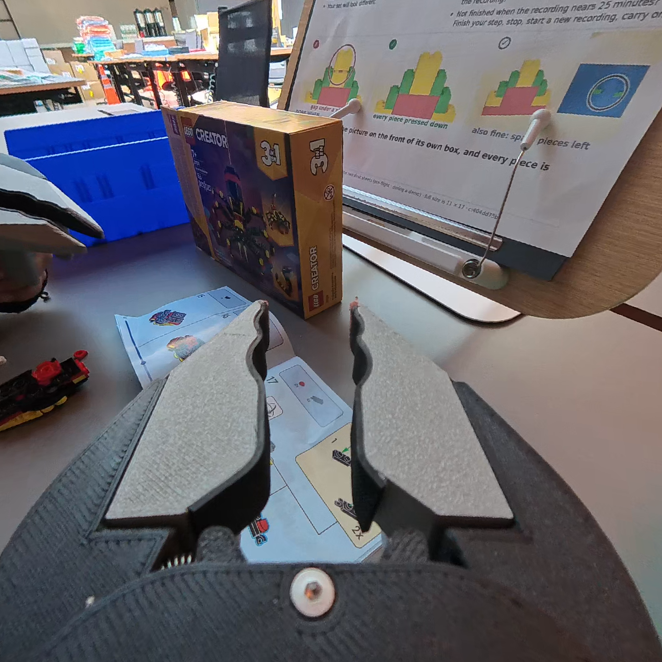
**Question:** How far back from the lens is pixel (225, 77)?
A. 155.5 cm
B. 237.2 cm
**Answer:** A

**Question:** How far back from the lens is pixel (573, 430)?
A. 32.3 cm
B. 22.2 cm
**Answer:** B

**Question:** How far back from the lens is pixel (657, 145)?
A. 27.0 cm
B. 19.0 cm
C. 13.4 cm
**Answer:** B

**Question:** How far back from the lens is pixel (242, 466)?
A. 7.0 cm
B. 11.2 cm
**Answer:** A

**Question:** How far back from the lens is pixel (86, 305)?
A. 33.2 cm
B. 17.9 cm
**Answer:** A

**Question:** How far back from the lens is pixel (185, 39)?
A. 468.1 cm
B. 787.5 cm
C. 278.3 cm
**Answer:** A

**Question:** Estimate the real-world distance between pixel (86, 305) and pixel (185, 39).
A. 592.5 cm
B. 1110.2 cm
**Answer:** A

